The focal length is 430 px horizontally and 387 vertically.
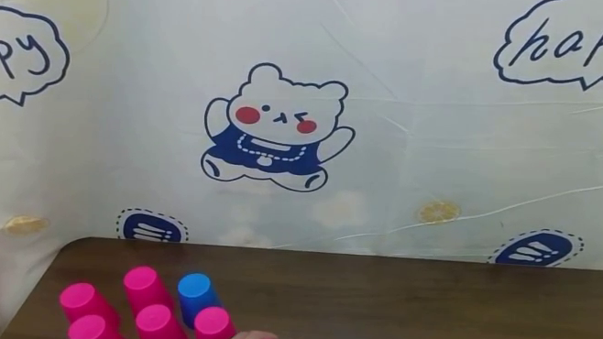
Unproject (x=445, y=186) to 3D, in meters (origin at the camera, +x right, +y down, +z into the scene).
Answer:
(0.197, 0.027, 0.586)

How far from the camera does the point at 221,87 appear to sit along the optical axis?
1.681 ft

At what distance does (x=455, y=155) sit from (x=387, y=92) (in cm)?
13.6

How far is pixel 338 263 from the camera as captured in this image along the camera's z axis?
724 millimetres

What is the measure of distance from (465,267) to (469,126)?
1.095ft

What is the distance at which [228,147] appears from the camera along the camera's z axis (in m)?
0.57

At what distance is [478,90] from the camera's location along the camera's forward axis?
0.47 metres

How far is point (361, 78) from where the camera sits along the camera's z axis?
1.577 feet

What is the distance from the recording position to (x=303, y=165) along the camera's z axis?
58.6 cm

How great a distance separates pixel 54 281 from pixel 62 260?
6.2 cm

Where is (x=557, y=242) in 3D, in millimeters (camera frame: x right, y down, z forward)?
(410, 130, 675)

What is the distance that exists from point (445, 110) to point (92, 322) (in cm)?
51.1

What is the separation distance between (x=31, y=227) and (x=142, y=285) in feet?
0.73

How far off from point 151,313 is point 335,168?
0.32 meters

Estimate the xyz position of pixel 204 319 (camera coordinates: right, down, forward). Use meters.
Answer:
(-0.121, 0.208, 0.522)

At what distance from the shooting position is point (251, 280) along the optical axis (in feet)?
2.23

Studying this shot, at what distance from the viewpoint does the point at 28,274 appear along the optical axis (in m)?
0.69

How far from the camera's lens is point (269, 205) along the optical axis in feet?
2.15
